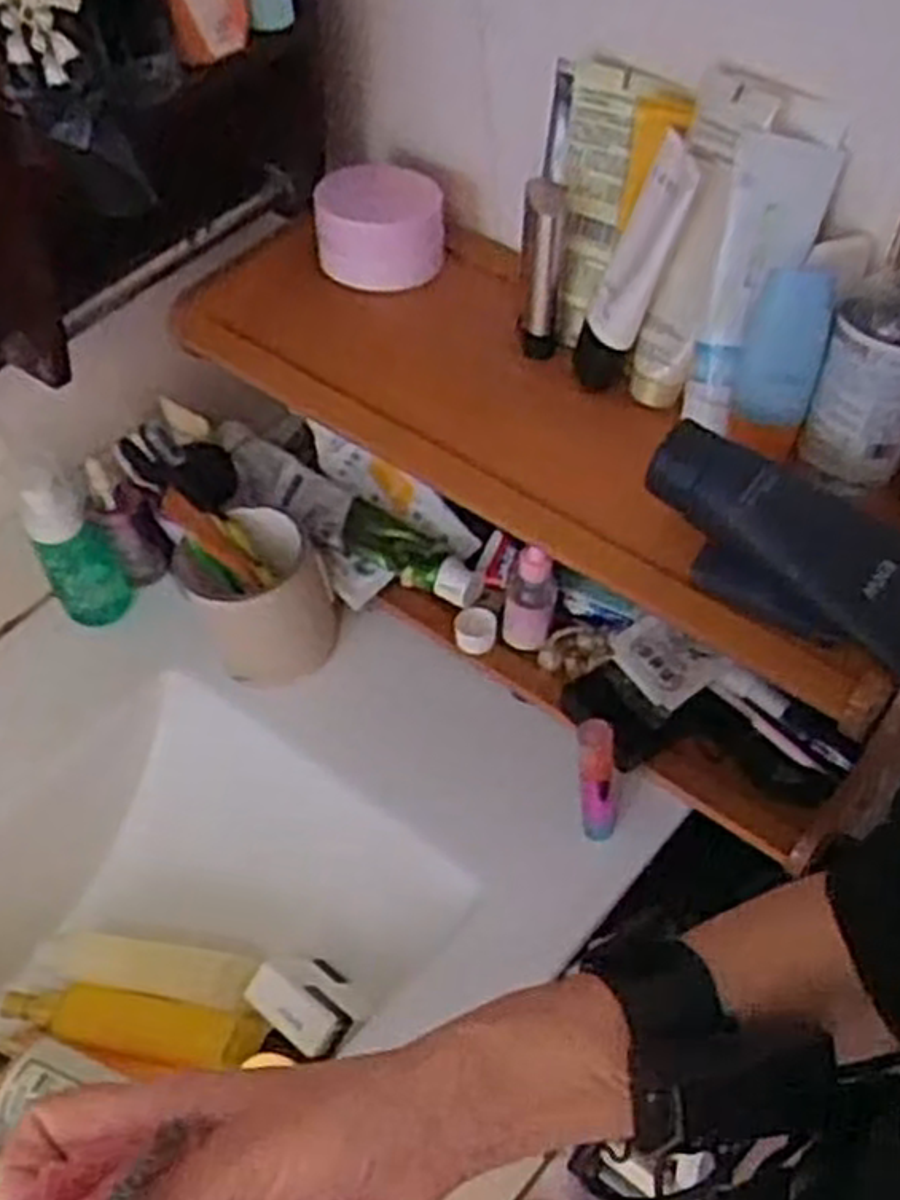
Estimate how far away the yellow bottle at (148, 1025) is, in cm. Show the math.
Endpoints: (3, 1004), (259, 1048)
True size ≈ 17.0 cm
Size in pixels = √((259 − 3)² + (1048 − 1004)²) = 260 px
Focal length ≈ 1150 px
Depth = focal length × true size / size in pixels = 1150 × 17.0 / 260 = 75.2 cm
